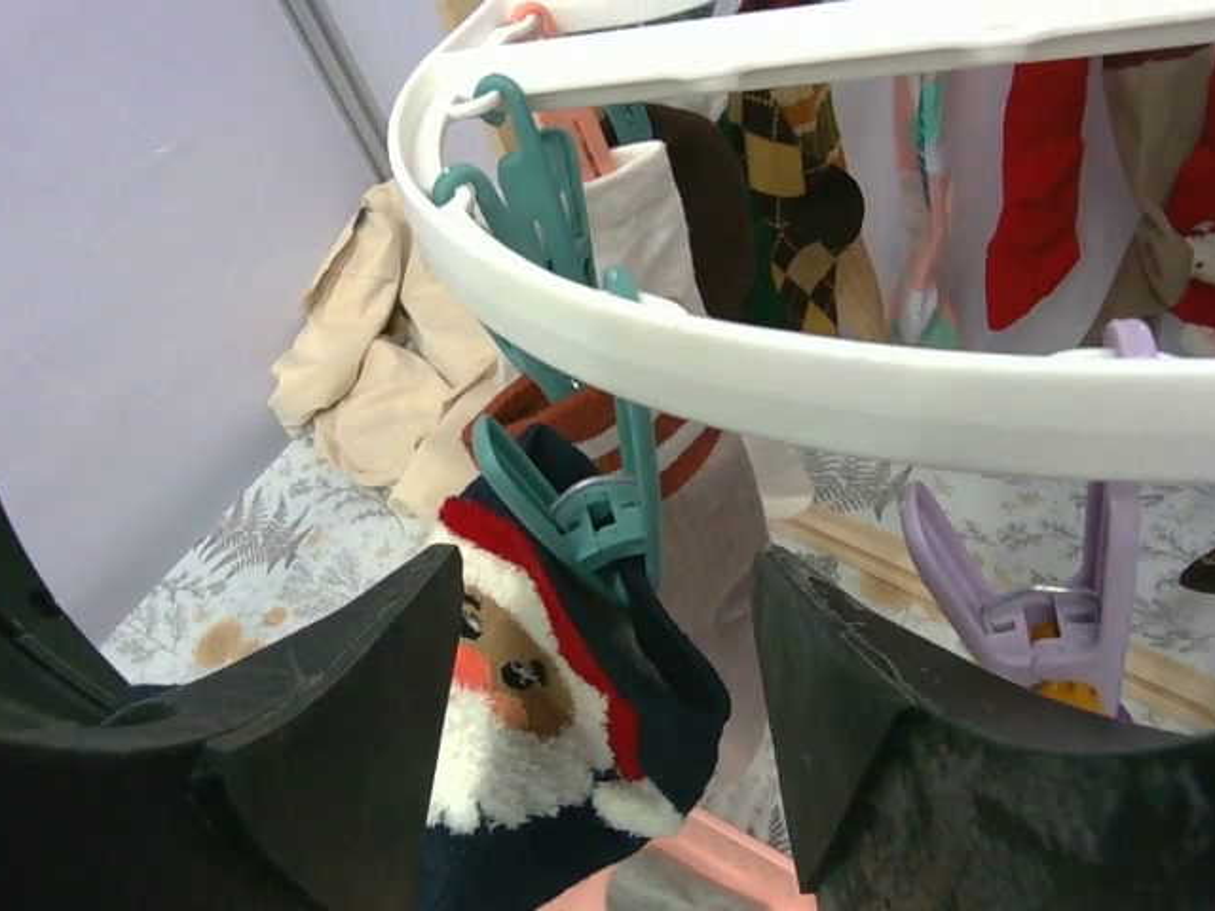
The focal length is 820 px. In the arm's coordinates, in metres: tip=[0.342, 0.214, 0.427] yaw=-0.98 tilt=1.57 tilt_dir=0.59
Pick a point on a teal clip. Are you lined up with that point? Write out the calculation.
Teal clip: pixel (585, 513)
Going straight down, the gripper lands at: (640, 631)
Error right in the picture ≈ -0.007 m
Error up in the picture ≈ 0.019 m
Picture right, in the arm's axes = (cos(yaw), sin(yaw)) = (cos(-0.98), sin(-0.98)) = (0.557, -0.830)
Picture up, in the arm's axes = (-sin(yaw), cos(yaw)) = (0.830, 0.557)
Move = error right × picture right + error up × picture up = -0.007 × (0.557, -0.830) + 0.019 × (0.830, 0.557) = (0.012, 0.016) m
New position = tip + move = (0.342, 0.214) + (0.012, 0.016) = (0.354, 0.230) m
Distance to move = √(0.012² + 0.016²) = 0.02000 m
Lined up (within 0.02 m)? 0.02000 ≥ 0.02, so no
